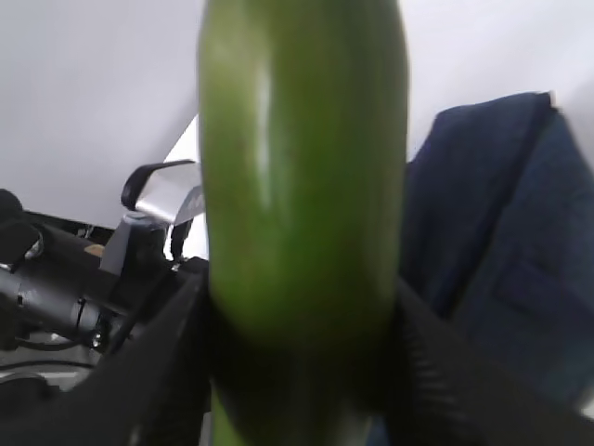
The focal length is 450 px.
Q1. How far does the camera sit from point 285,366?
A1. 3.3 inches.

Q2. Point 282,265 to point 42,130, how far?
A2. 31.2 inches.

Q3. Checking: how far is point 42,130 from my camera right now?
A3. 29.2 inches.

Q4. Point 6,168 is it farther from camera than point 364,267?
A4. Yep.

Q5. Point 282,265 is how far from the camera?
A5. 3.0 inches.

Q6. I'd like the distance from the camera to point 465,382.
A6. 2.8 inches.

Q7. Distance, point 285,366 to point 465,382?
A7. 1.2 inches.

